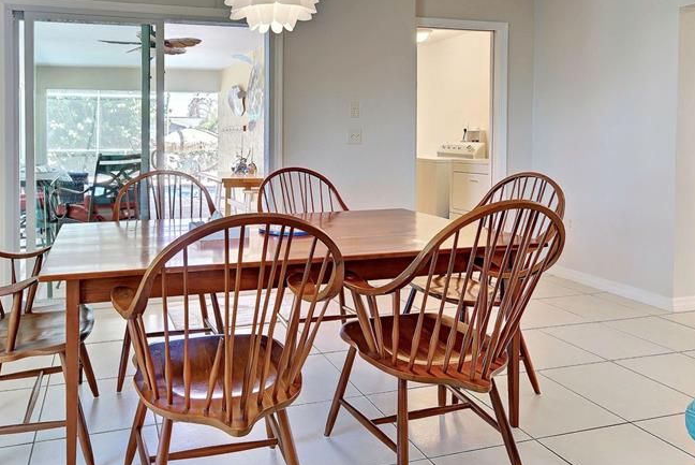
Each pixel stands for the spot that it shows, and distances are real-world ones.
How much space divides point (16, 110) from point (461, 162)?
4.33 metres

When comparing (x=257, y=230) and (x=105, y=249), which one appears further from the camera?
(x=257, y=230)

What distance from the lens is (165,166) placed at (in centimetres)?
470

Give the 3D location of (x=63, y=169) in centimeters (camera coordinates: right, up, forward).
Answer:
(-186, 42, 454)

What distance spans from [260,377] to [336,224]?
3.86ft

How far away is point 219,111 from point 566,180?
279cm

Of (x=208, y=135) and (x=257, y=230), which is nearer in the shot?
(x=257, y=230)

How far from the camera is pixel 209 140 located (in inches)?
211

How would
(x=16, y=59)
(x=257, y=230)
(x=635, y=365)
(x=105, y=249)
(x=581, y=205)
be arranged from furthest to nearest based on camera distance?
(x=581, y=205) → (x=16, y=59) → (x=635, y=365) → (x=257, y=230) → (x=105, y=249)

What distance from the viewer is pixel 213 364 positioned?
69.3 inches

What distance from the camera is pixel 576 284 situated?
5.14m

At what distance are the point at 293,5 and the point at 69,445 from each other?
5.74 feet

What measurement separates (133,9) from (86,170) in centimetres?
111

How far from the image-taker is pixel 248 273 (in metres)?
2.33

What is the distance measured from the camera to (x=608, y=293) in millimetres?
4790

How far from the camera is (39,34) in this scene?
4.40 meters

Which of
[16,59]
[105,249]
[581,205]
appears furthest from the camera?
[581,205]

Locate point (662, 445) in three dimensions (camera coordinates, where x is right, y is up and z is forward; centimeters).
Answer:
(111, -75, 238)

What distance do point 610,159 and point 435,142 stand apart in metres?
3.94

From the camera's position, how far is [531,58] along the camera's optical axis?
18.0 ft

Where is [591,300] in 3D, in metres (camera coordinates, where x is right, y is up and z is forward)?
(1.67, -0.46, 4.60)

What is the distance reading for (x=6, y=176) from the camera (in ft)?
14.2

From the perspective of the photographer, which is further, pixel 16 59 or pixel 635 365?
pixel 16 59
